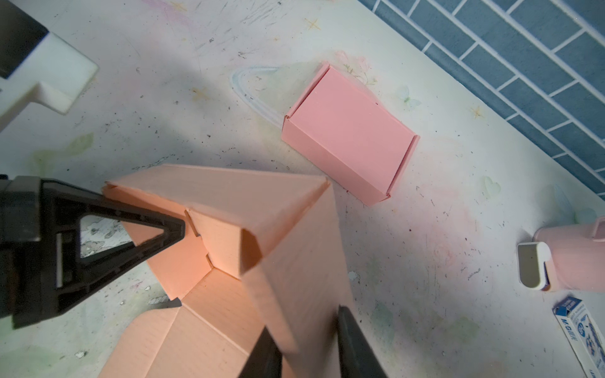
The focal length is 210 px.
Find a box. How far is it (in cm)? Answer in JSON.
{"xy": [343, 131], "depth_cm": 26.1}
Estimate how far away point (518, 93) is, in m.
0.400
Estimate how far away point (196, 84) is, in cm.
27.7
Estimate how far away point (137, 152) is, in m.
0.239
